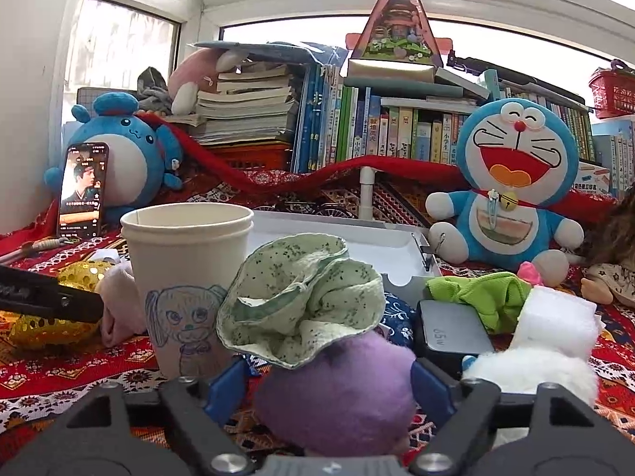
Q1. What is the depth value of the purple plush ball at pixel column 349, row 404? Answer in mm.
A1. 139 millimetres

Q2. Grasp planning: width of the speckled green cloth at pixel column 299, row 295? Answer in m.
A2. 0.077 metres

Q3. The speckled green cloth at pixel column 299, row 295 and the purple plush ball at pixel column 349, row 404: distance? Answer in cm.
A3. 5.0 centimetres

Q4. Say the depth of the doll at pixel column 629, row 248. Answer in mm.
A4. 341 millimetres

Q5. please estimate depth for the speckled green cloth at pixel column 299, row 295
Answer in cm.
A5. 14.7 centimetres

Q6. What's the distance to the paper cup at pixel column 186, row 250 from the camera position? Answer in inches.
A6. 6.2 inches

